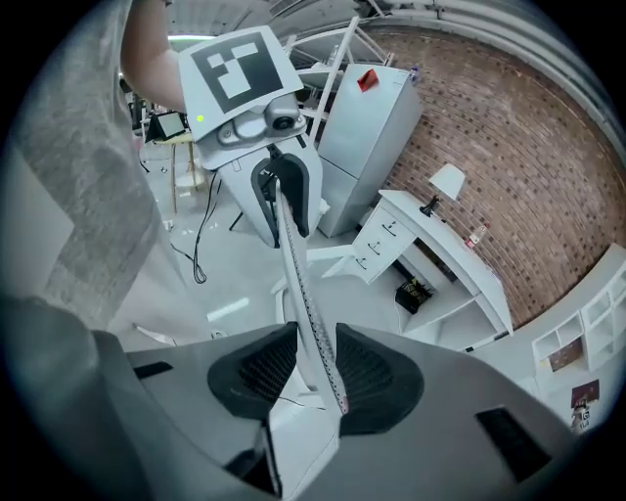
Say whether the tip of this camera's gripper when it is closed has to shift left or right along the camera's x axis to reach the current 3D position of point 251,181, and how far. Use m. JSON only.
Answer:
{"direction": "left", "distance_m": 0.052}

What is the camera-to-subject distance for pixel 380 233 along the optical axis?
3.128ft

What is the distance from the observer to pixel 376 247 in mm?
1011

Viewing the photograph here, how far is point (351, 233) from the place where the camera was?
173.0 centimetres

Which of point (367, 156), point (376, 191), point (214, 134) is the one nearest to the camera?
point (214, 134)

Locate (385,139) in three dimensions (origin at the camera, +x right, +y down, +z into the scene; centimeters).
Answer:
(50.4, -81.2, 85.4)

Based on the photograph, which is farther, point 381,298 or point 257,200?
point 381,298

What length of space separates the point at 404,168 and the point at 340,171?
2.276 feet

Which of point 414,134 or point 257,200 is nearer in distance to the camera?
point 257,200

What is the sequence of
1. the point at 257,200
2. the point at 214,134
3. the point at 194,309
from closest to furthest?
the point at 214,134 → the point at 257,200 → the point at 194,309

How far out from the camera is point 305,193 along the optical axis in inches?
5.92

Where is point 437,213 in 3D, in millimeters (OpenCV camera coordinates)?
(1134, -353, 1123)

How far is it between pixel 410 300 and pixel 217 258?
67.90 inches

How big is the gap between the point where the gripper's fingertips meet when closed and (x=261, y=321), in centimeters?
86.6

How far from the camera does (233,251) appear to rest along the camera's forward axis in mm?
1054

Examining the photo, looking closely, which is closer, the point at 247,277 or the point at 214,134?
the point at 214,134

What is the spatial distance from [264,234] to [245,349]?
11.0 centimetres

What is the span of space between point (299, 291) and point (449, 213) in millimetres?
1573

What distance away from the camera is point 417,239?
119.7 cm

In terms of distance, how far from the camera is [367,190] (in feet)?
4.137

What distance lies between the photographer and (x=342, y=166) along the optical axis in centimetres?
108.1

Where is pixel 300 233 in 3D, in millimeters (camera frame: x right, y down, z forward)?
(-18, -21, 172)

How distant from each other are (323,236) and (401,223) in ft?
2.755

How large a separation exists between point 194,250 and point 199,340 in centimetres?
65.6

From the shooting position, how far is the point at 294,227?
0.543ft

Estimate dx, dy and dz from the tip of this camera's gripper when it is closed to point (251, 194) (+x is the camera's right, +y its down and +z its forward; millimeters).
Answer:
(-53, -106, 19)

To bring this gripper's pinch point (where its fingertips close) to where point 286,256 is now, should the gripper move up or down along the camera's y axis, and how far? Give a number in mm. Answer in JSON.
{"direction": "up", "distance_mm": 48}
